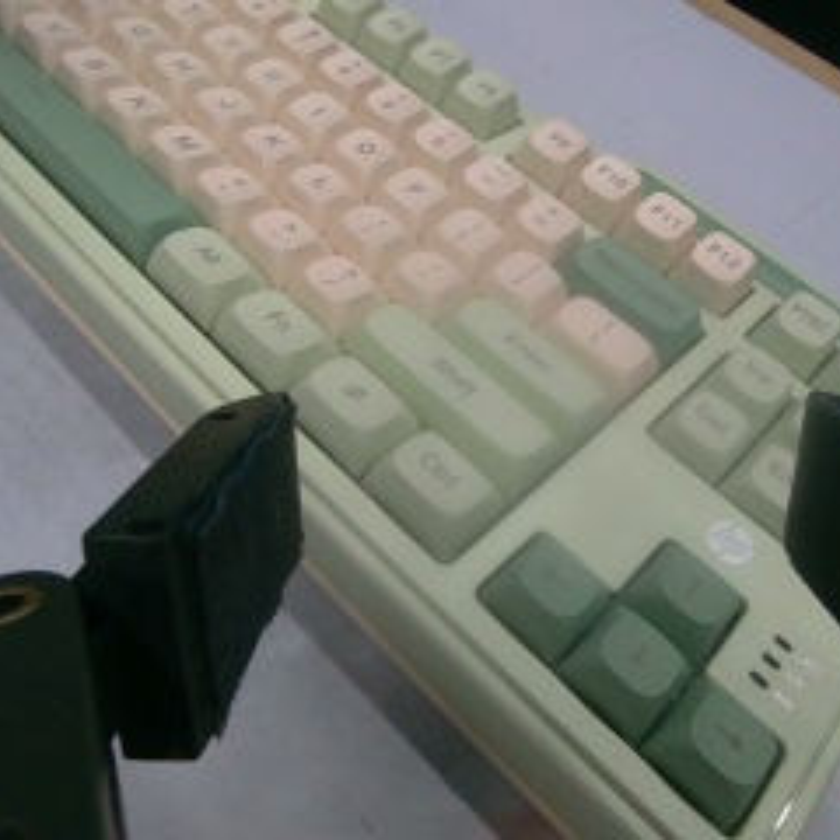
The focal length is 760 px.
<question>Is it wrong to say that the Ctrl key at pixel (428, 484) sits left of the green space bar at pixel (75, 152) from the camera's point of view?
A. yes B. no</question>
<answer>A</answer>
<question>If this photo were rotated a quarter turn counterclockwise, would the Ctrl key at pixel (428, 484) end up below or above the green space bar at pixel (75, 152)?
A. above B. below</question>
<answer>A</answer>
